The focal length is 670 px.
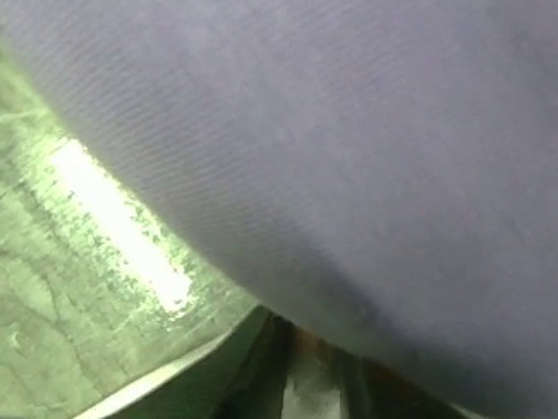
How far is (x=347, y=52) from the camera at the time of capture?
5.6cm

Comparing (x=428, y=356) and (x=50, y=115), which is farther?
(x=50, y=115)

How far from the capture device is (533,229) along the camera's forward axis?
5.8 centimetres

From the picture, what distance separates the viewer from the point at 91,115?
0.213 feet

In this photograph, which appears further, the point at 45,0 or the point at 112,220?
the point at 112,220

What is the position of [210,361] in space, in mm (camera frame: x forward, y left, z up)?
(106, 11, -24)

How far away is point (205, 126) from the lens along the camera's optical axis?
2.35 inches

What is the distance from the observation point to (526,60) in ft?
0.182

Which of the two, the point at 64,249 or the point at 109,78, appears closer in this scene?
the point at 109,78

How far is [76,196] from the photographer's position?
15.8 cm

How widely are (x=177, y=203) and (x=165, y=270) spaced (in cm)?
9.3

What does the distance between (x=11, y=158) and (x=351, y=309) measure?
117 mm

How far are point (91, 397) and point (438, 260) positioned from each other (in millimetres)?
126

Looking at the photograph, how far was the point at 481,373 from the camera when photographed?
6.5cm

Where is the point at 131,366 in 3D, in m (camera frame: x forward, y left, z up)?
(0.161, 0.035, -0.037)

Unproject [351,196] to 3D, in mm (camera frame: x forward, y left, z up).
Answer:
(60, -6, 1)

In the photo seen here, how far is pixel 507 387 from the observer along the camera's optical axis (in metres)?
0.064

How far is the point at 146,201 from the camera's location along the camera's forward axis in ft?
0.230

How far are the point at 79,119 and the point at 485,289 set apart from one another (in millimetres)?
41

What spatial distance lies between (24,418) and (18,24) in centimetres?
12.9

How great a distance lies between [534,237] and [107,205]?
11.6cm
